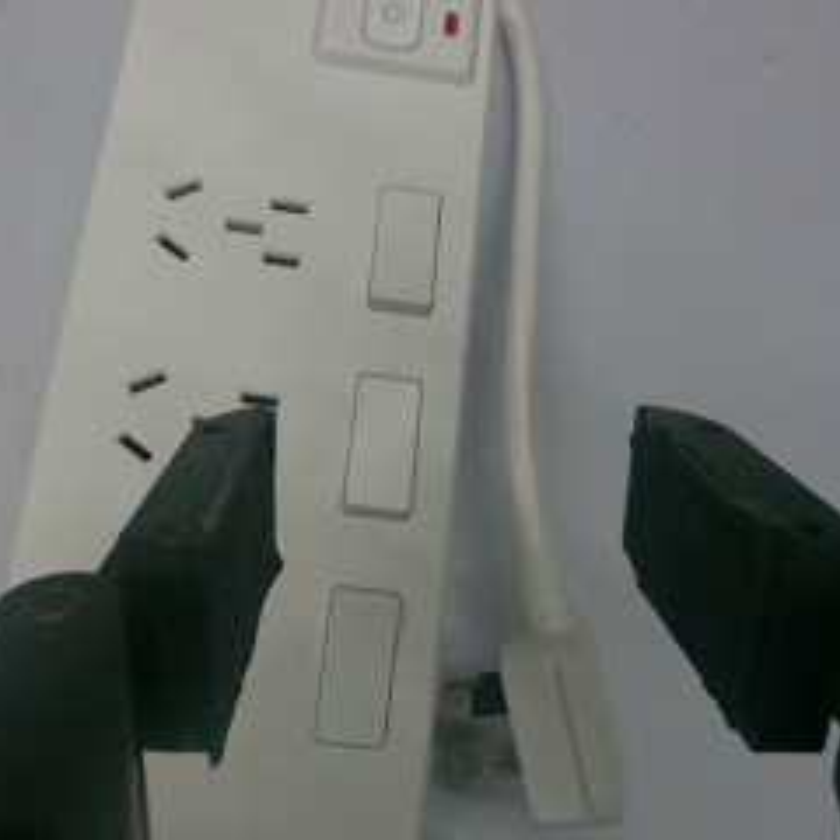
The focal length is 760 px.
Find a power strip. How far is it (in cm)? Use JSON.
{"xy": [274, 285], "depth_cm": 16.5}
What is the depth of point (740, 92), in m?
0.218
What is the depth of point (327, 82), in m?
0.177
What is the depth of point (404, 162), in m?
0.174
